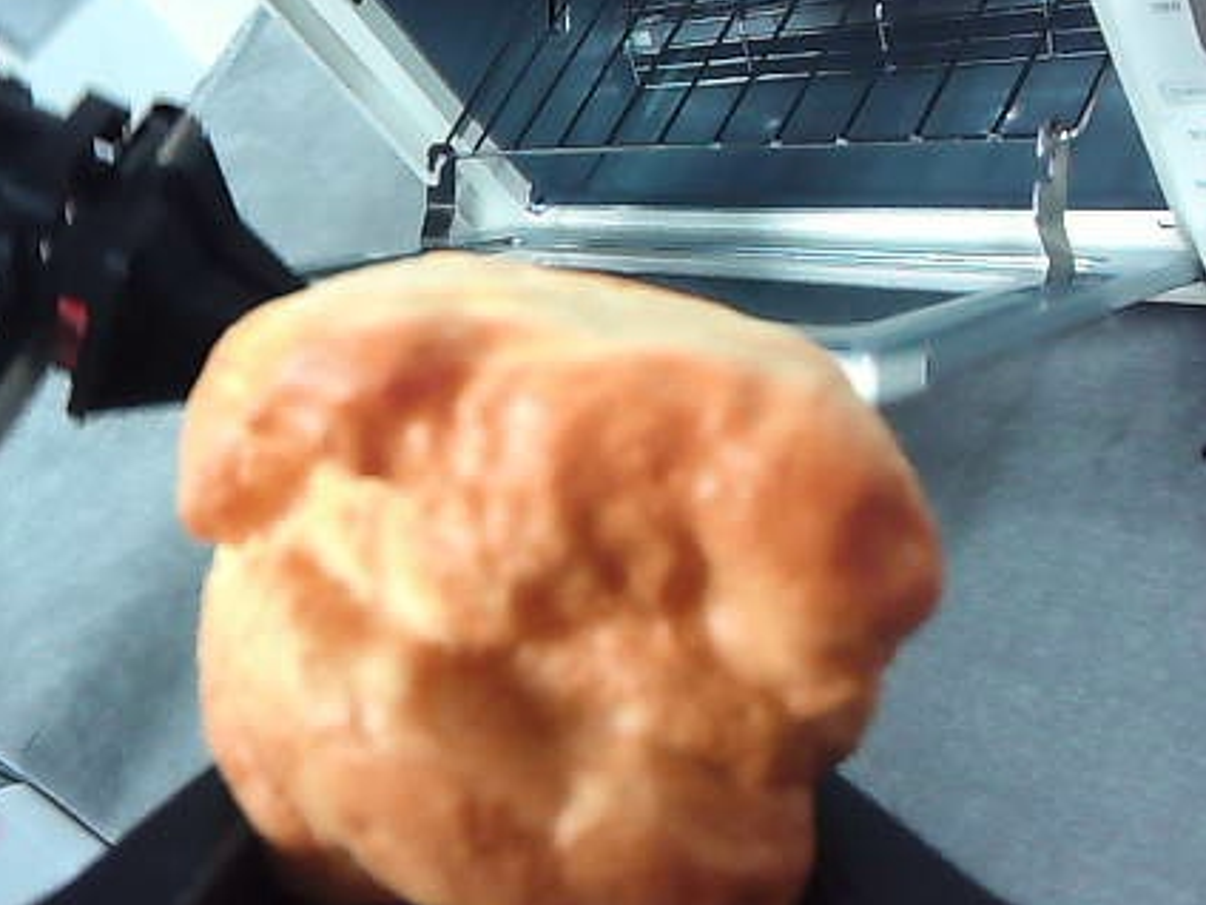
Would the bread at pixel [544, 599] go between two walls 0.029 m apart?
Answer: no
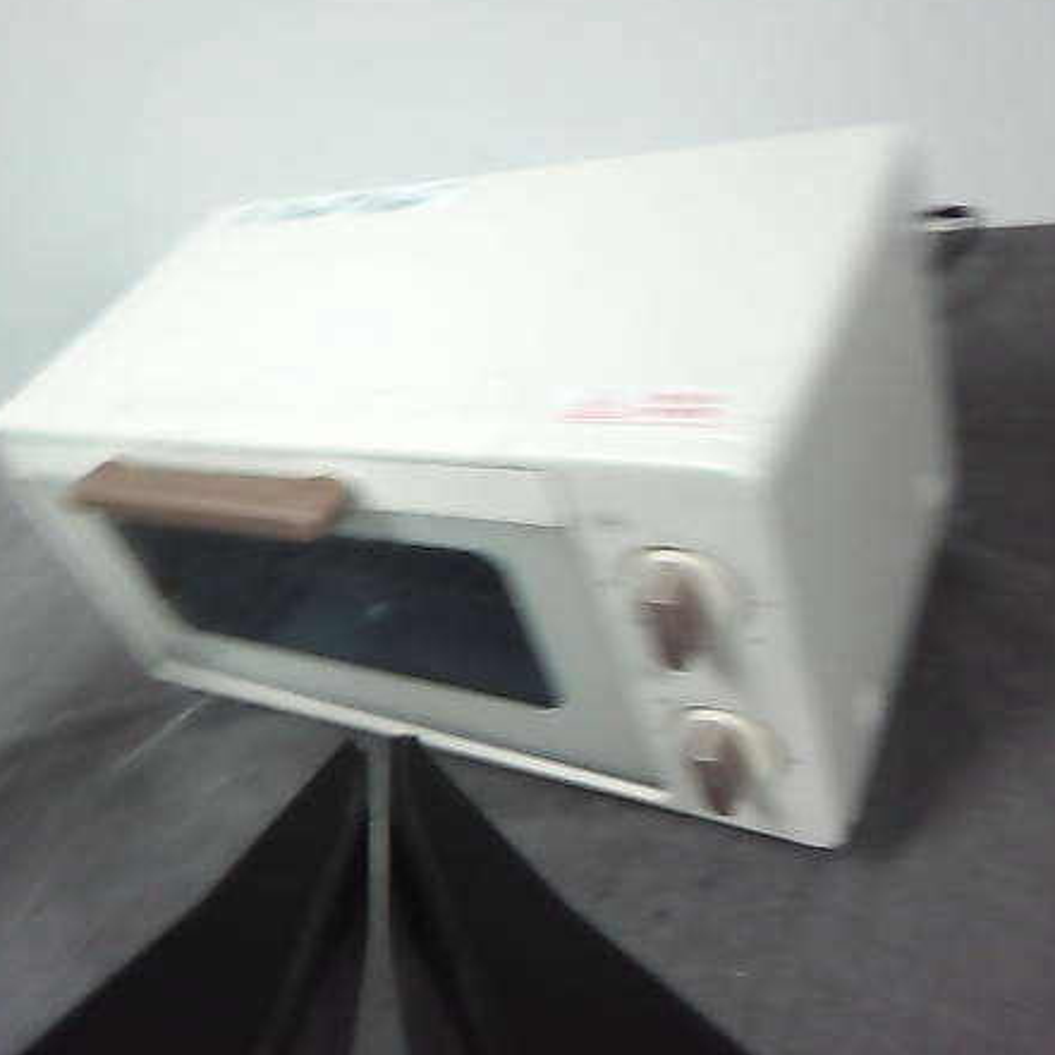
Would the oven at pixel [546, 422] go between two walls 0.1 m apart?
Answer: no
